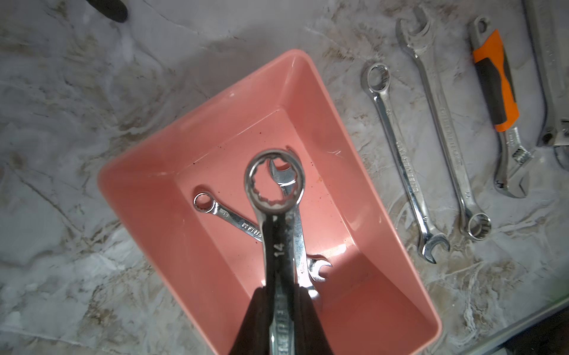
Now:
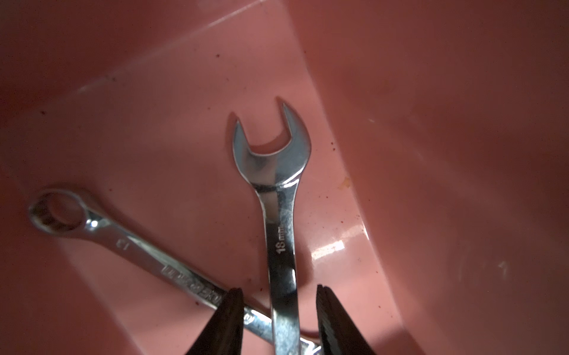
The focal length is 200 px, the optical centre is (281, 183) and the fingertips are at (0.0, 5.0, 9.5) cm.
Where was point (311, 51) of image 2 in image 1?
[298, 128]
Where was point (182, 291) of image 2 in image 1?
[250, 237]
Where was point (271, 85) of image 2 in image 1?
[283, 141]
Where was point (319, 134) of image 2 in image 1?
[305, 159]
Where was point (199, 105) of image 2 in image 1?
[254, 153]
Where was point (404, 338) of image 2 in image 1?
[359, 257]
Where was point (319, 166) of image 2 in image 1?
[307, 172]
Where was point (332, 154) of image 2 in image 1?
[311, 167]
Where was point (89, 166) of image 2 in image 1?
[210, 183]
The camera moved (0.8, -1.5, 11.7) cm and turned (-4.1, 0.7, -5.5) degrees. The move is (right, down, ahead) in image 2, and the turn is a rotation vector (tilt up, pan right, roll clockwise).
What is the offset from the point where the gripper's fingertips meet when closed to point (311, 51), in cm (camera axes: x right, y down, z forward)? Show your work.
In image 1: (298, 128)
Lens distortion: small
With the camera's turn undone = (298, 128) rotated by (4.1, -0.7, 5.5) degrees = (302, 114)
Parallax in y = 114 - 51 = 63 px
Pixels from centre = 114 - 183 = -69 px
Depth = (focal length · move down - pixels from centre · move ahead) / parallax = (200 · (-1.5) - (-69) · 11.7) / 63 = (-300 - (-807.3)) / 63 = 507.3 / 63 = 8.1 cm
Right of the camera ≈ 1.2 cm
Down from the camera ≈ -5.0 cm
From the fingertips = (right, down, depth) - fingertips = (1.2, -5.0, 8.1) - (0.0, 5.0, 9.5) = (1.2, -10.0, -1.4) cm
If I closed now, would that point be between the fingertips? no
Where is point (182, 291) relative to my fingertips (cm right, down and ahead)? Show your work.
In image 1: (250, 237)
Lens distortion: small
With the camera's turn undone = (250, 237) rotated by (4.1, -0.7, 5.5) degrees = (244, 219)
Parallax in y = 219 - 291 = -72 px
Pixels from centre = 219 - 183 = 36 px
Depth = (focal length · move down - pixels from centre · move ahead) / parallax = (200 · (-1.5) - 36 · 11.7) / (-72) = (-300 - 421.2) / (-72) = -721.2 / (-72) = 10.0 cm
Right of the camera ≈ -5.0 cm
Down from the camera ≈ 5.1 cm
From the fingertips = (right, down, depth) - fingertips = (-5.0, 5.1, 10.0) - (0.0, 5.0, 9.5) = (-5.0, 0.1, 0.5) cm
If I closed now, would that point be between the fingertips? maybe
